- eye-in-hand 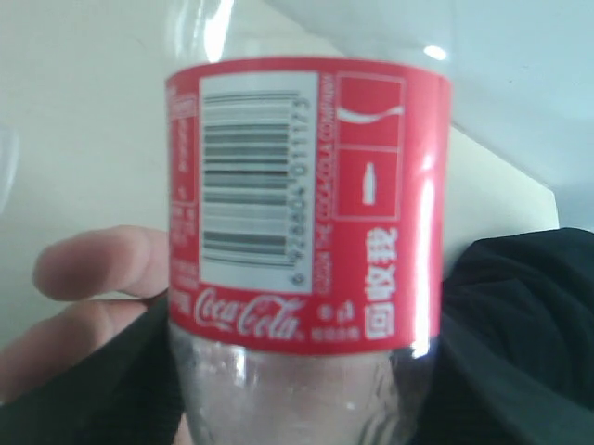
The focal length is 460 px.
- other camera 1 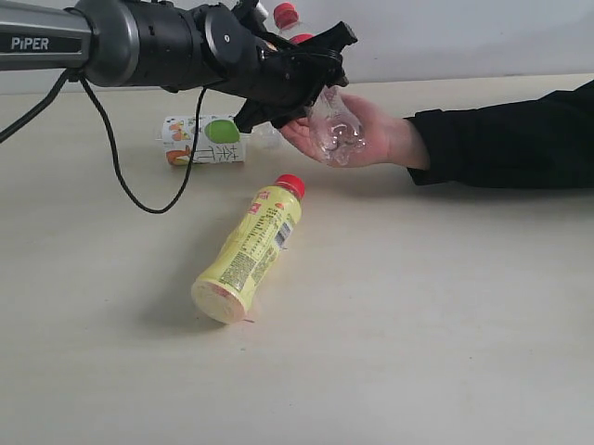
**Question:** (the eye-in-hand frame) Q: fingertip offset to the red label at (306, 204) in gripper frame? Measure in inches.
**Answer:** 0.0 inches to the right / 1.8 inches up / 1.3 inches back

